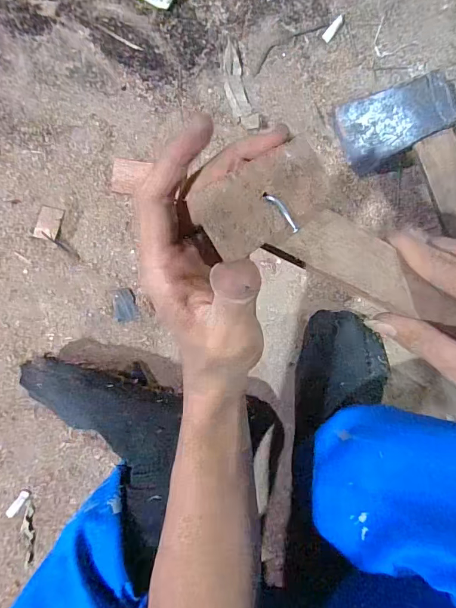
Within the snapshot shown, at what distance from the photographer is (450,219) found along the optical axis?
39.5cm

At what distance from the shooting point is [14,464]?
48.3cm

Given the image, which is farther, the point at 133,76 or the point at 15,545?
the point at 15,545

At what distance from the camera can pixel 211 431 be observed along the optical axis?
0.855 ft

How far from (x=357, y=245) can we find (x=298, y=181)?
0.06 meters

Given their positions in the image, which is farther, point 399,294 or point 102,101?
point 102,101

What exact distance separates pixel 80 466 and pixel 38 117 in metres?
0.40

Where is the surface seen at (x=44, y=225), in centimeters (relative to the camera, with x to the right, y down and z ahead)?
(-20.2, -8.8, 43.3)

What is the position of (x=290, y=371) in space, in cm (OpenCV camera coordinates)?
(7.4, 7.7, 45.7)

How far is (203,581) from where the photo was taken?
285 mm

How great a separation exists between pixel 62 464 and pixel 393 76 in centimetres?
58.4

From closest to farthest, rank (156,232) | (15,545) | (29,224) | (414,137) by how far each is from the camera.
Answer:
(156,232) → (414,137) → (29,224) → (15,545)

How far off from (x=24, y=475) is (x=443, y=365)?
474mm

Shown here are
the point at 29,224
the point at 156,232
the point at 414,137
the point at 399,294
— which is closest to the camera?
the point at 156,232

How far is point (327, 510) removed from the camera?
14.56 inches

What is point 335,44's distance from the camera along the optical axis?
40.5 cm

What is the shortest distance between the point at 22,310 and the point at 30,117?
217mm

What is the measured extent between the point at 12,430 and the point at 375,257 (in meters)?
0.45

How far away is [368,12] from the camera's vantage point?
15.80 inches

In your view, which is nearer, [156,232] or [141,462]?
[156,232]

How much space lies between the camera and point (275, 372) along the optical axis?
0.46m

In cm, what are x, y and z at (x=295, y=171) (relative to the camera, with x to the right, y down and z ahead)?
(3.3, -6.5, 18.4)

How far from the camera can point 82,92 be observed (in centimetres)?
42.1
